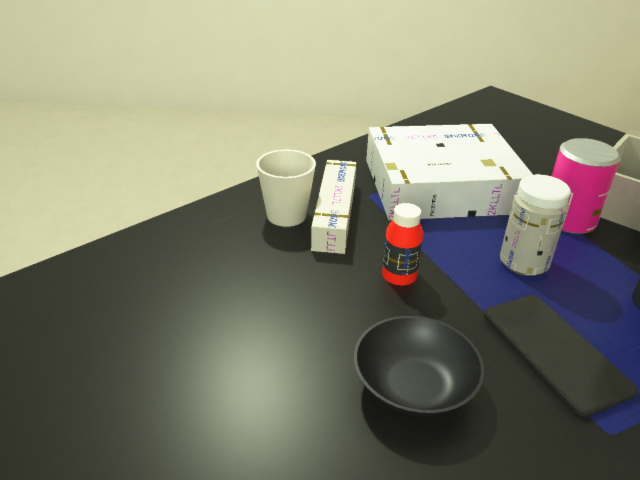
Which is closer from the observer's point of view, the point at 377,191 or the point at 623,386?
the point at 623,386

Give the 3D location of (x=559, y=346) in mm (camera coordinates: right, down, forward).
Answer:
(250, 111, 624)

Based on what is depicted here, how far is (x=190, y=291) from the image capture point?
2.281ft

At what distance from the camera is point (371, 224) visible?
816 millimetres

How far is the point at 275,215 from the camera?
798mm

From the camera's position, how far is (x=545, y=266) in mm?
721

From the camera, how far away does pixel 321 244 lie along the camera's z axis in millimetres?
755

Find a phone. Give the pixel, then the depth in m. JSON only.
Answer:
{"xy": [561, 356], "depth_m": 0.613}

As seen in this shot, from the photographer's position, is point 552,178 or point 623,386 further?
point 552,178

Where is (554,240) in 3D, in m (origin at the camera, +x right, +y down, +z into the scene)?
(0.275, 0.001, 0.700)

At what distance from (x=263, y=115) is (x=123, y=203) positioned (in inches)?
39.96

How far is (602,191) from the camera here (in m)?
0.767

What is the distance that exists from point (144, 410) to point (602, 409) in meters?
0.430

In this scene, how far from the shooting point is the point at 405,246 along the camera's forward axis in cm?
67.9

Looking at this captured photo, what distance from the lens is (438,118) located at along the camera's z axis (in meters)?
1.105

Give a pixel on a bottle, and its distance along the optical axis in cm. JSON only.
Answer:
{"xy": [403, 245], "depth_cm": 67.9}

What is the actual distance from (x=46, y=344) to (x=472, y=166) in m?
0.580

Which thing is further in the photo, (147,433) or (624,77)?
(624,77)

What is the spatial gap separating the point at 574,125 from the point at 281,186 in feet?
2.063
